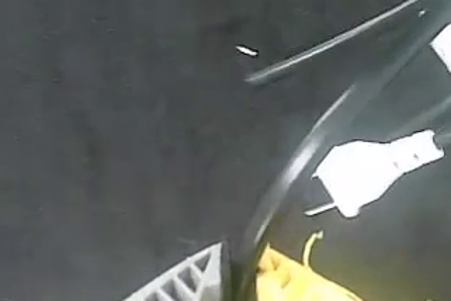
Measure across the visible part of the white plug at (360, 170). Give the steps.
Real size: about 3.5 cm
Edge pixels: (328, 193), (416, 132)
Apparent size = sqrt((416 - 328)^2 + (193 - 132)^2) = 107 px
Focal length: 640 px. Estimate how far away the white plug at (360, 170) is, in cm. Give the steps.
Distance = focal length * real size / apparent size = 640 * 3.5 / 107 = 20.9 cm
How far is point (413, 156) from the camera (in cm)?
19.2
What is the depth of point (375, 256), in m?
0.217
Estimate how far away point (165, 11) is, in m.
0.221
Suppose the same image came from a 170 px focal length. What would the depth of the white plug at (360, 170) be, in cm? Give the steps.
Distance = focal length * real size / apparent size = 170 * 3.5 / 107 = 5.6 cm
